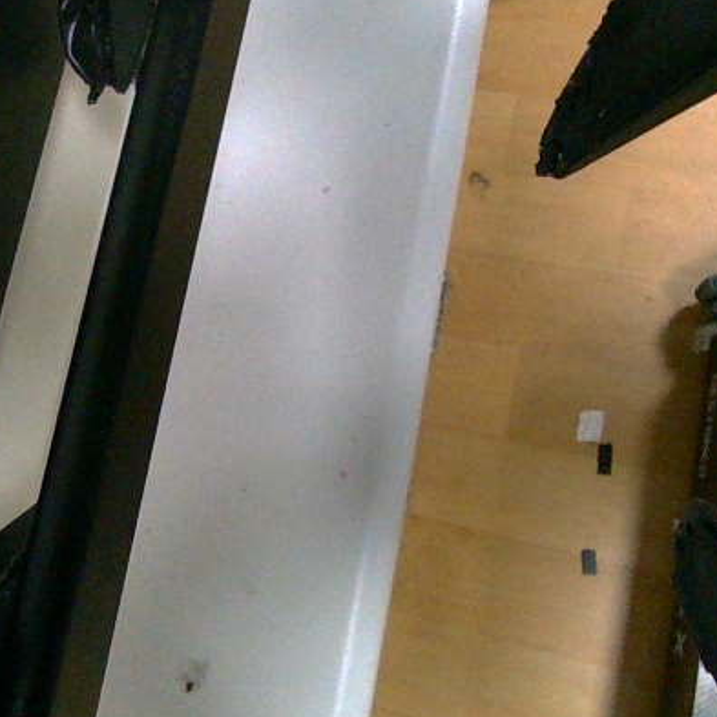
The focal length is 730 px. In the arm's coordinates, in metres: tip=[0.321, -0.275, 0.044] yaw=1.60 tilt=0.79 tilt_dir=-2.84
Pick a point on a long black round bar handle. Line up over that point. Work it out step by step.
Long black round bar handle: at (86, 438)
Spot straight below the gripper: (474, 510)
Error right in the picture ≈ -0.025 m
Error up in the picture ≈ 0.005 m
Picture right, in the arm's axes = (cos(yaw), sin(yaw)) = (cos(1.60), sin(1.60)) = (-0.029, 1.000)
Picture up, in the arm's axes = (-sin(yaw), cos(yaw)) = (-1.000, -0.029)
Move = error right × picture right + error up × picture up = -0.025 × (-0.029, 1.000) + 0.005 × (-1.000, -0.029) = (-0.004, -0.025) m
New position = tip + move = (0.321, -0.275) + (-0.004, -0.025) = (0.317, -0.300) m
Length of the move = √((-0.004)² + (-0.025)²) = 0.025 m
Lined up before the move (within 0.02 m)? 0.025 ≥ 0.02, so no
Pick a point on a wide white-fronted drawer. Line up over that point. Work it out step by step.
Wide white-fronted drawer: at (287, 365)
Spot straight below the gripper: (474, 510)
Error right in the picture ≈ -0.049 m
Error up in the picture ≈ 0.045 m
Picture right, in the arm's axes = (cos(yaw), sin(yaw)) = (cos(1.60), sin(1.60)) = (-0.029, 1.000)
Picture up, in the arm's axes = (-sin(yaw), cos(yaw)) = (-1.000, -0.029)
Move = error right × picture right + error up × picture up = -0.049 × (-0.029, 1.000) + 0.045 × (-1.000, -0.029) = (-0.044, -0.050) m
New position = tip + move = (0.321, -0.275) + (-0.044, -0.050) = (0.277, -0.325) m
Length of the move = √((-0.044)² + (-0.050)²) = 0.067 m
Lined up before the move (within 0.02 m)? 0.067 ≥ 0.02, so no
